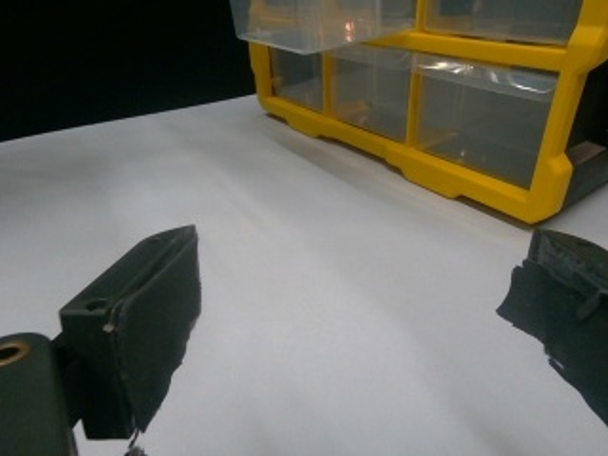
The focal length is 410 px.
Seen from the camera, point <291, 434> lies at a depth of 17 cm.
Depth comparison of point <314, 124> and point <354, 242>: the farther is point <314, 124>.
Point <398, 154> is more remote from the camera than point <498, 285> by 12 cm.
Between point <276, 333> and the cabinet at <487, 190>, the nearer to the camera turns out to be point <276, 333>.
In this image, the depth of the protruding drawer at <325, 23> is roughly 28 cm.
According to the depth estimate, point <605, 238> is 28 cm from the camera.
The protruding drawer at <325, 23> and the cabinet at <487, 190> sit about 17 cm from each other.
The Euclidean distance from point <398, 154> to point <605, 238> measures 17 cm.
